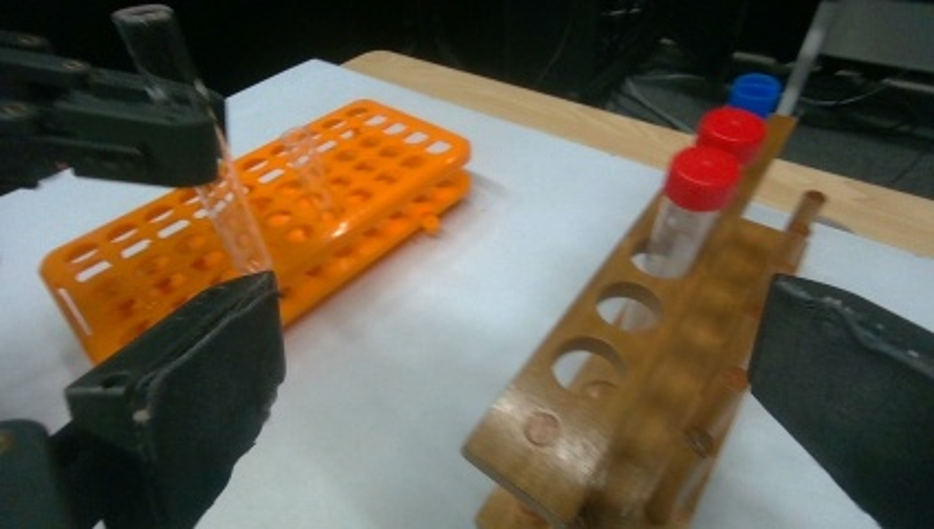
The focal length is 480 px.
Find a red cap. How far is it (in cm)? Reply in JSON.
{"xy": [701, 181], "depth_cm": 14.2}
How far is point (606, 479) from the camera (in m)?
0.194
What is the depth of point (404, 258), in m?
0.319
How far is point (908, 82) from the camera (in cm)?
159.5
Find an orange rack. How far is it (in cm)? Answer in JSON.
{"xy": [124, 274], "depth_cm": 25.7}
